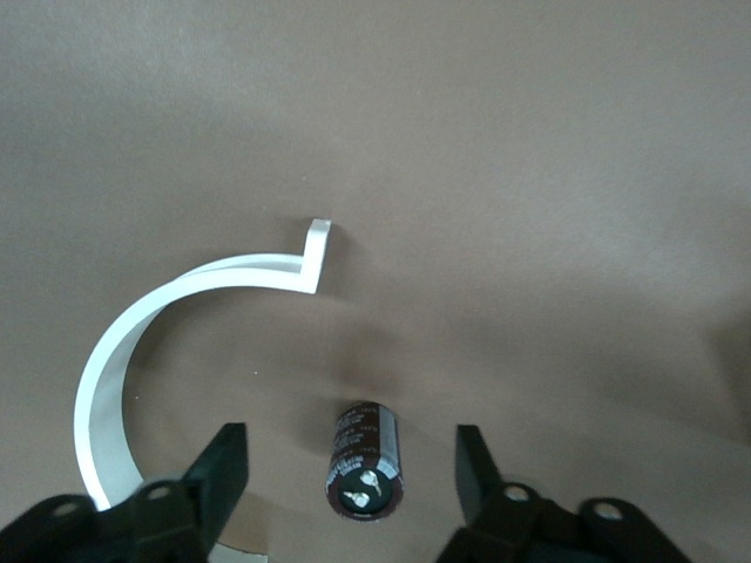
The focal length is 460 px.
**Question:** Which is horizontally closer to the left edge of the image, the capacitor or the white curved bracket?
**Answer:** The white curved bracket

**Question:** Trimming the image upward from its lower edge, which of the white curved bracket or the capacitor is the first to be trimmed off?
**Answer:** The capacitor

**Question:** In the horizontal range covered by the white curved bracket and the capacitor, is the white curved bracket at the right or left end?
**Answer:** Left

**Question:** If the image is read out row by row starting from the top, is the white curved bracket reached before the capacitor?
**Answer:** Yes

